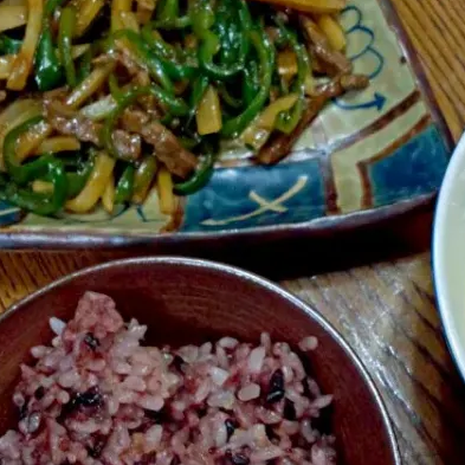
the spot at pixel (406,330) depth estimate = 30.6 cm
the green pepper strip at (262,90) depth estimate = 33.0 cm
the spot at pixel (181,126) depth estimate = 33.1 cm
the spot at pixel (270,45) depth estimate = 33.7 cm
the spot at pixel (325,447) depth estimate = 27.1 cm
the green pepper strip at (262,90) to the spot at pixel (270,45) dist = 1.5 cm
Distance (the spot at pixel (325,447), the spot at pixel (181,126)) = 10.4 cm
